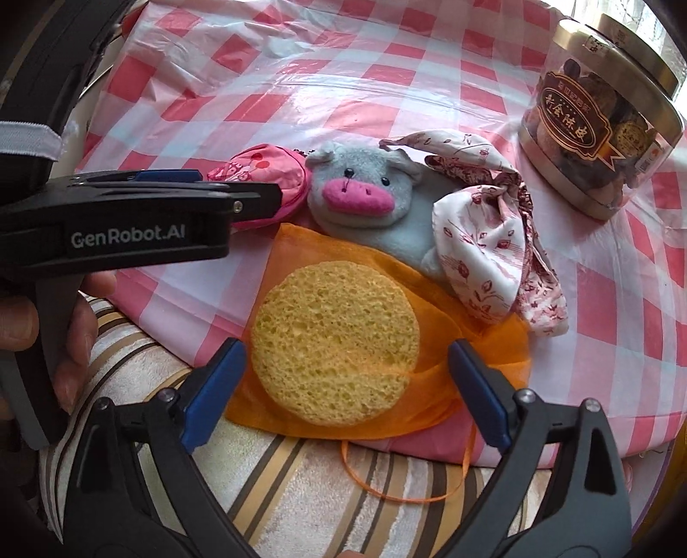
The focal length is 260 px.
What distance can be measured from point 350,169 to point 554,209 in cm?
16.6

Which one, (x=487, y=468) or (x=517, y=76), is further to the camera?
(x=517, y=76)

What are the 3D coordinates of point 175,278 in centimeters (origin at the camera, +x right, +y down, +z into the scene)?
(-11.4, 0.8, 14.9)

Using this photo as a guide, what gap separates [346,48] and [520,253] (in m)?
0.371

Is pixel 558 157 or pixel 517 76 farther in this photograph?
pixel 517 76

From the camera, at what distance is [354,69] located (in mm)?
254

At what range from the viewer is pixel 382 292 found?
0.394 ft

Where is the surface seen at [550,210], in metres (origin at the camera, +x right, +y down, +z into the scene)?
(0.160, -0.045, 0.161)

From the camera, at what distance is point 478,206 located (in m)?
0.120

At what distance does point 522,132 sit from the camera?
0.603 ft

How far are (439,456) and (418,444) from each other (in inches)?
0.58

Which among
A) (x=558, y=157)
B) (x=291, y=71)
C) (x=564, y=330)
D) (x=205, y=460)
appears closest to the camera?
(x=205, y=460)

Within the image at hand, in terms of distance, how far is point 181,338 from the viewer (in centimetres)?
13.3

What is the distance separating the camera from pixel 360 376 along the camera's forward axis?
0.348ft

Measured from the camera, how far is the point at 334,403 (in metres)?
0.102

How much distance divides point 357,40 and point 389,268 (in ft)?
1.310

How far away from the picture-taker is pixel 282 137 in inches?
7.82

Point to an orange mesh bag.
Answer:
[485,344]
